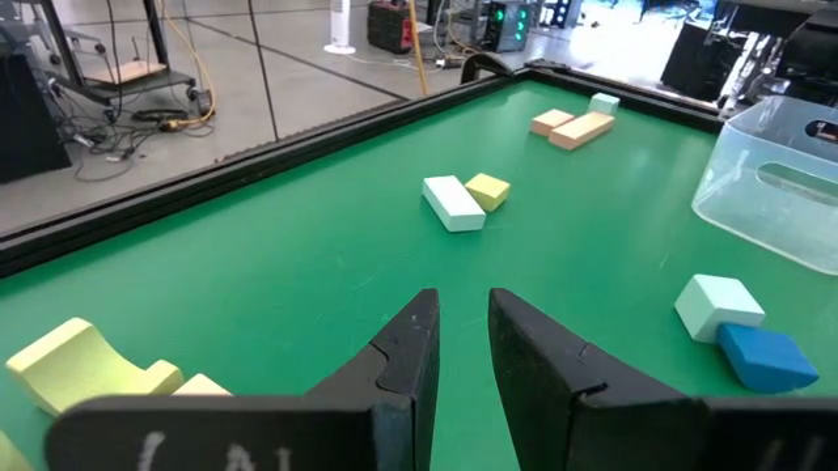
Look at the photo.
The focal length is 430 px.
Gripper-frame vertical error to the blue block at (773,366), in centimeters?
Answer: 8.0 down
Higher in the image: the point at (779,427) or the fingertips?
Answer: the fingertips
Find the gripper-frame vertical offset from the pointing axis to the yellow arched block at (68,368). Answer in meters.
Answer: 0.058 down
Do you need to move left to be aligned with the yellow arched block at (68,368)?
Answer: yes
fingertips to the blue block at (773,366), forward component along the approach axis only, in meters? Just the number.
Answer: 0.084
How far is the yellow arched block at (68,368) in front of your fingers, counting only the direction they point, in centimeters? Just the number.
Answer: 5.3
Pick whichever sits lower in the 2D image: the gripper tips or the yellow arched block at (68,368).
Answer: the yellow arched block at (68,368)
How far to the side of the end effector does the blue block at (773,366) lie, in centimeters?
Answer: 16.9 to the right
